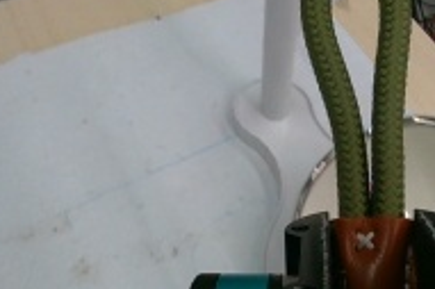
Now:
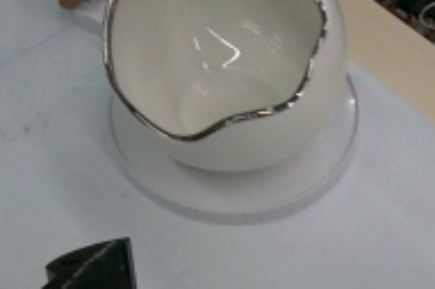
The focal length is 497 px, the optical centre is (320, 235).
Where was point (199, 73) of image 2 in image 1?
hidden
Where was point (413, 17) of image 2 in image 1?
out of view
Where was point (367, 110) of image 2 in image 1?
out of view
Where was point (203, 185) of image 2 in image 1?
out of view
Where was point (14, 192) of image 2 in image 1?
out of view
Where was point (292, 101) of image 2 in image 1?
out of view
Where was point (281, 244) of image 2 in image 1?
out of view
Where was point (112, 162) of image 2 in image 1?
out of view
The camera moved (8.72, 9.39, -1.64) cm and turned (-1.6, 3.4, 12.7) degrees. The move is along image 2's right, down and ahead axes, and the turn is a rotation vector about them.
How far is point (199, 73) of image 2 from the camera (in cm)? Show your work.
Match in image 1: hidden, so can't triangulate
Depth ≈ 33.0 cm
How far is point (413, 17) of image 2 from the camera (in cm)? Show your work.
Match in image 1: out of view, so can't triangulate
Depth ≈ 132.6 cm
